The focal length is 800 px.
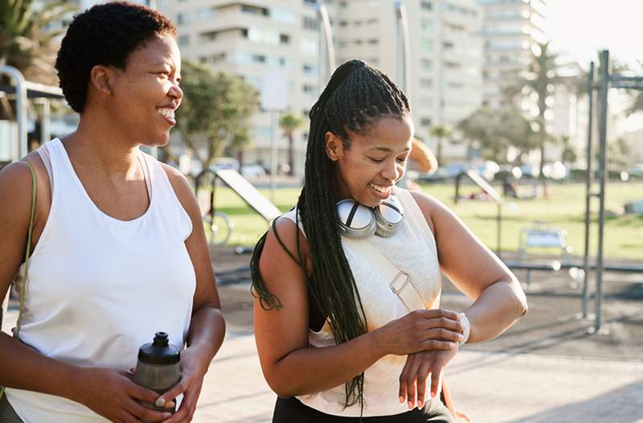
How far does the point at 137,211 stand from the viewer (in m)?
2.02

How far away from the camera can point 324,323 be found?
1.94 meters

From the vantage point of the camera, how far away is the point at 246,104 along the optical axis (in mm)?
57219

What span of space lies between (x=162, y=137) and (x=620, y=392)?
15.8 ft

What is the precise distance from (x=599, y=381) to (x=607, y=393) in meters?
0.35

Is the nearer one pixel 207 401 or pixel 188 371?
pixel 188 371

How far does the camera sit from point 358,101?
1921mm

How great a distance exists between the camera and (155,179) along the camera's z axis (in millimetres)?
2117

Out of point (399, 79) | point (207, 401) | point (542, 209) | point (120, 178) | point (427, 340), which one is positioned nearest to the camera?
point (427, 340)

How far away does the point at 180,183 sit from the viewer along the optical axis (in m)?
2.19

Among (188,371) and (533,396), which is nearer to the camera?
(188,371)

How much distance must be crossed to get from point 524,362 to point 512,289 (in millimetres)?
5066

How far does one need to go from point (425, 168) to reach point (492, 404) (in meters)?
1.96

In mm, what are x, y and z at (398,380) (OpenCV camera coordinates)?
(184, 405, 1924)

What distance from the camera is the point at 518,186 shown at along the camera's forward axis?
50.0 metres

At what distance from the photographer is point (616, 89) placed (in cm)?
780

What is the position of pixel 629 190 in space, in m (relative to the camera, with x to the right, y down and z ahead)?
(17.21, -1.14, 44.91)

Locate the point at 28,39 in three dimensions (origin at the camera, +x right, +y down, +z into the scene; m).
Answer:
(-10.99, -6.47, 30.17)

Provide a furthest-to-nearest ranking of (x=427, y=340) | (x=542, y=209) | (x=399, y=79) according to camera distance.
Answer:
(x=542, y=209), (x=399, y=79), (x=427, y=340)

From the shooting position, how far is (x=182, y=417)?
179 centimetres

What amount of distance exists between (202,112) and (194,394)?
5342 cm

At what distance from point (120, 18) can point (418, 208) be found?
0.88 metres
